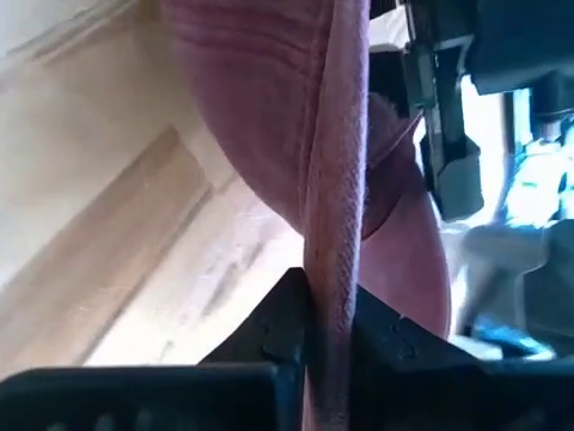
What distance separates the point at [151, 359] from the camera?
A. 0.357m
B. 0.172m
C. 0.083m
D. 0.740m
B
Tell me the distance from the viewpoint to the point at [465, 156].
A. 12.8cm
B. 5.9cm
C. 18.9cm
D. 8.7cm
C
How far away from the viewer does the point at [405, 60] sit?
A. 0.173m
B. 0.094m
A
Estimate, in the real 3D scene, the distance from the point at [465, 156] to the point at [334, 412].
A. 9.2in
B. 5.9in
B
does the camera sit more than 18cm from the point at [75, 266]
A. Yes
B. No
B
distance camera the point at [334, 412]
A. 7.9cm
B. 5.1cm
A
